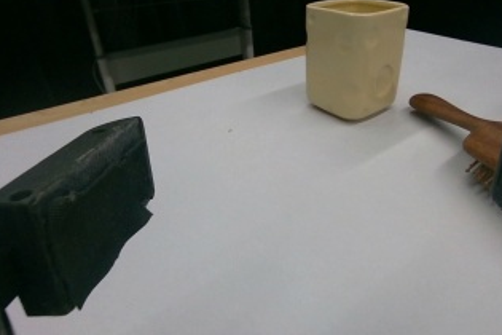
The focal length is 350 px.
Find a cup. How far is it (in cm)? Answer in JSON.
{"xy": [356, 26], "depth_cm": 30.7}
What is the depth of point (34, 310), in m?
0.06
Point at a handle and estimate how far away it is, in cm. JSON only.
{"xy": [426, 102], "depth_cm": 35.2}
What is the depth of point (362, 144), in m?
0.32
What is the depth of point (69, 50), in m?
1.46
